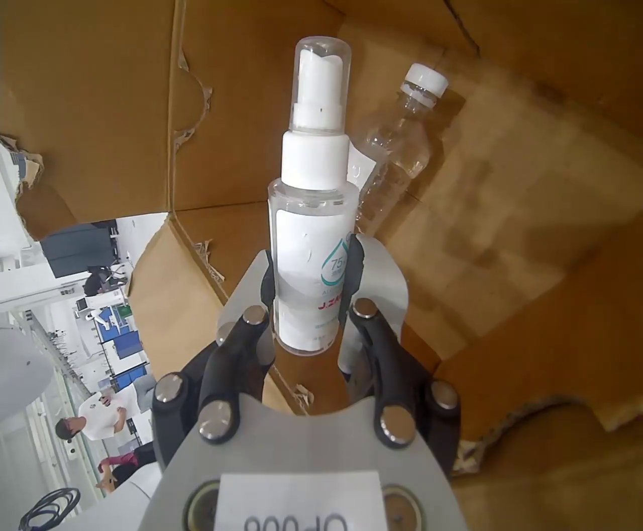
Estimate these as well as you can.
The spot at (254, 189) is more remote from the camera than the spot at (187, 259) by 0.06 m.
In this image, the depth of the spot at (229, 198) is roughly 0.28 m.
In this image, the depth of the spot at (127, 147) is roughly 0.19 m.
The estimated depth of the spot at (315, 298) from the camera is 0.12 m.
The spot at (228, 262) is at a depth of 0.24 m.
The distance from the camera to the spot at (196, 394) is 0.07 m.
